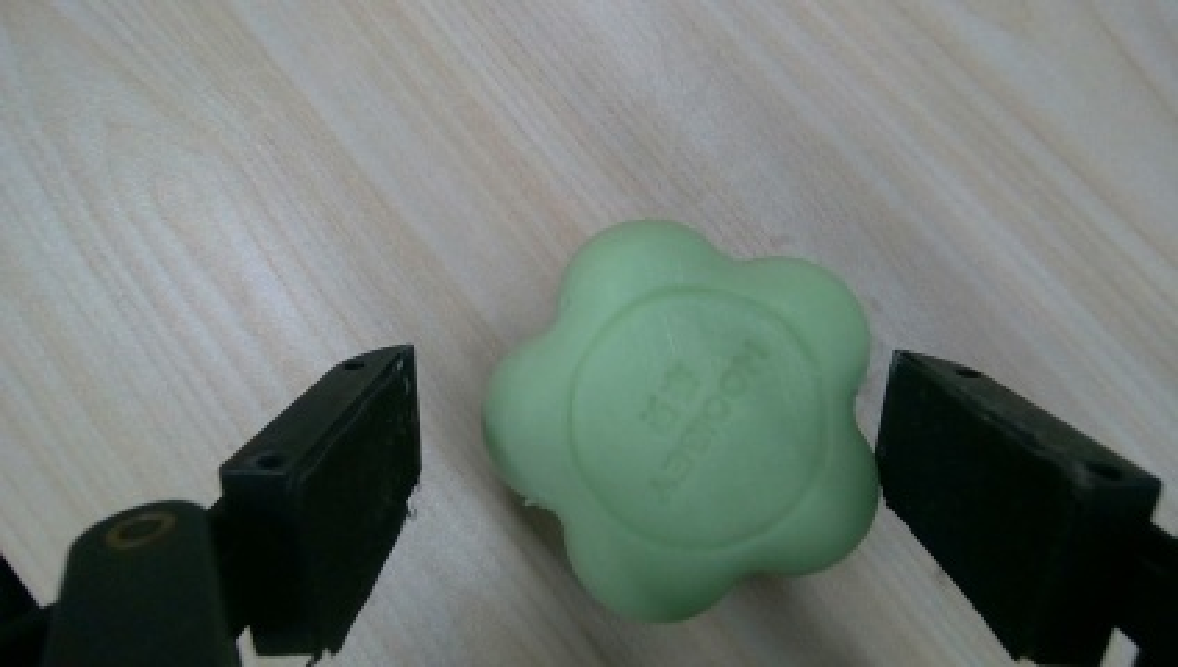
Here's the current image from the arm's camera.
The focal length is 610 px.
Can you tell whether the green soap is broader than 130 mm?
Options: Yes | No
No
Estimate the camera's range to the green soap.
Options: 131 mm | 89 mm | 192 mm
89 mm
